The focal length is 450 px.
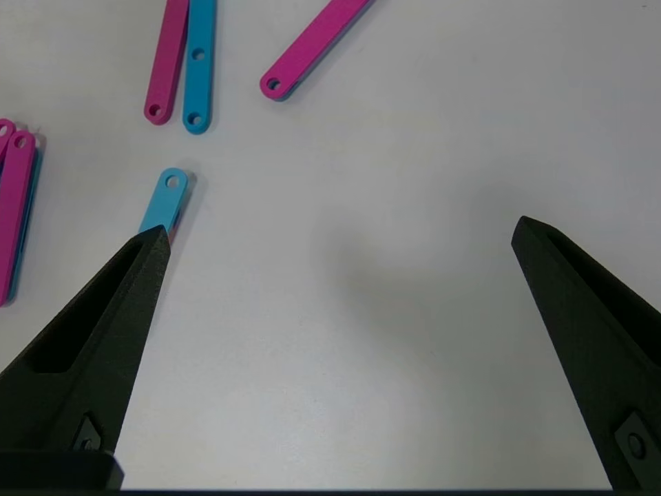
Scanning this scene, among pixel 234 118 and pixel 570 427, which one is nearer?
pixel 570 427

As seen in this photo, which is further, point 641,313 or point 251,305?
point 251,305

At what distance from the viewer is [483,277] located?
273mm

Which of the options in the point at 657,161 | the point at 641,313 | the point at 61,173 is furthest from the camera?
the point at 61,173

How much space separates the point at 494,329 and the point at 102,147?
29.2cm

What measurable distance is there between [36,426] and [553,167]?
0.295m

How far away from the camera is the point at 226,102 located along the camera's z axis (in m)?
0.315

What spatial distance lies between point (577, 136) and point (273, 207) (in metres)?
0.197

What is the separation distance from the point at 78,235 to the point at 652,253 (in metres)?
0.366

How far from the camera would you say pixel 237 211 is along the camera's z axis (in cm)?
29.7

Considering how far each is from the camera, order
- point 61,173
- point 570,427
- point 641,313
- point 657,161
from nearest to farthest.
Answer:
point 641,313, point 570,427, point 657,161, point 61,173

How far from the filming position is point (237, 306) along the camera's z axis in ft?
0.930

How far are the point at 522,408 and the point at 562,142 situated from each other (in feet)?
0.534

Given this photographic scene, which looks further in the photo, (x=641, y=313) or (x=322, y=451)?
(x=322, y=451)

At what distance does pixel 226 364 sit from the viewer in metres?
0.276

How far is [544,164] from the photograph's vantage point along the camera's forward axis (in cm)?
28.5

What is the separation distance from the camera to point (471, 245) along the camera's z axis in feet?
0.912

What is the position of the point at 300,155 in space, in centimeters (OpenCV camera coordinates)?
(-2.1, -6.2, 30.1)

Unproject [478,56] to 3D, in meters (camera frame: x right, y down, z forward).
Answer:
(0.098, -0.128, 0.305)

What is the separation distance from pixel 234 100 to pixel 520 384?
0.848 ft

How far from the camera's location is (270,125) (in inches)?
12.13

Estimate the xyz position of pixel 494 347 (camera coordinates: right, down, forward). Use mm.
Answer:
(95, 58, 264)

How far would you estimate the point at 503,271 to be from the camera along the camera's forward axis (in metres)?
0.273
